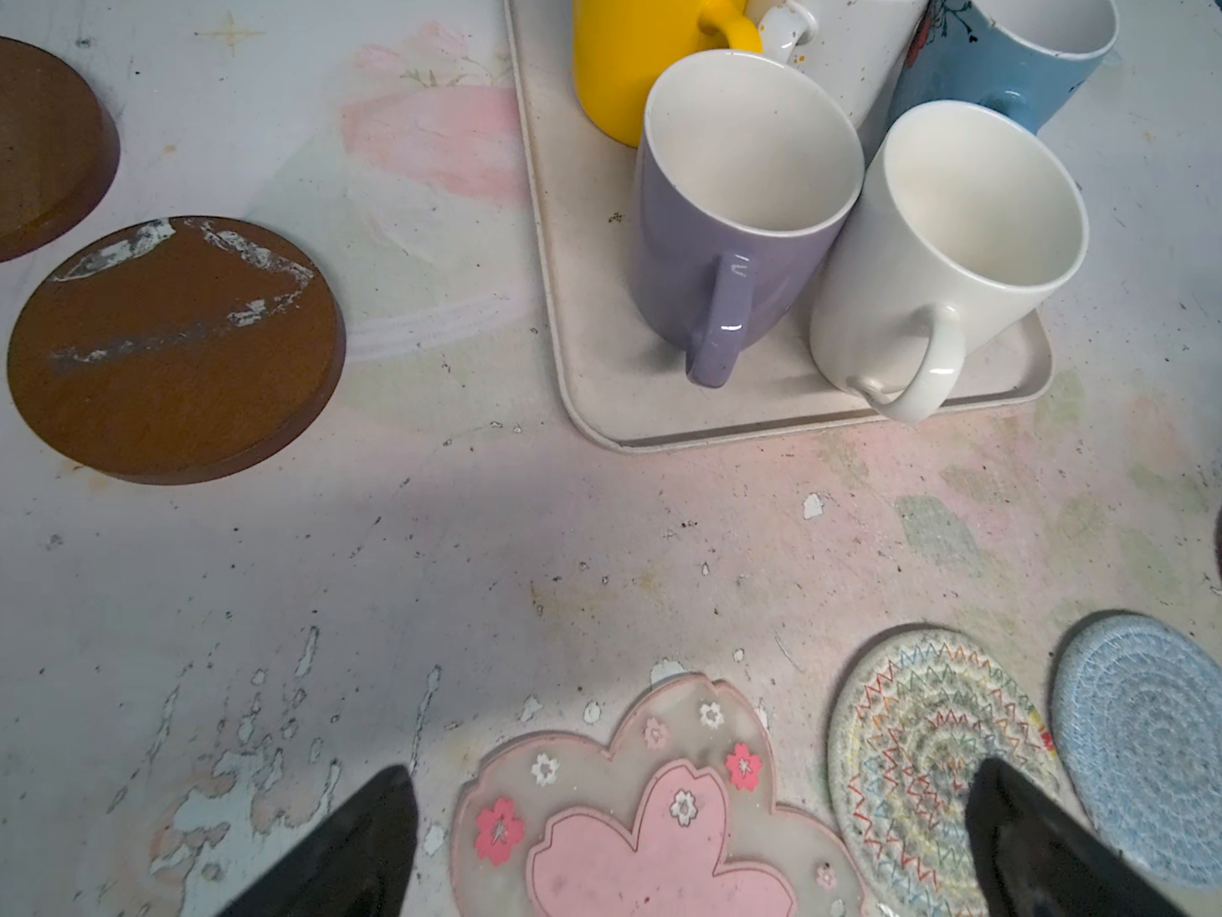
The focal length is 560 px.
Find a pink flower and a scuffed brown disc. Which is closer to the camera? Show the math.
Pink flower: pixel (501, 831), depth ≈ 19.9 cm
Scuffed brown disc: pixel (177, 336), depth ≈ 22.4 cm
Comparison: 19.9 < 22.4
Closer to the camera: pink flower
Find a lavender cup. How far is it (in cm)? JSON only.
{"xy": [747, 147], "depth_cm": 25.3}
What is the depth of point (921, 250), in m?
0.191
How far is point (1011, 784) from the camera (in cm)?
8.3
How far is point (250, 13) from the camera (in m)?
0.296
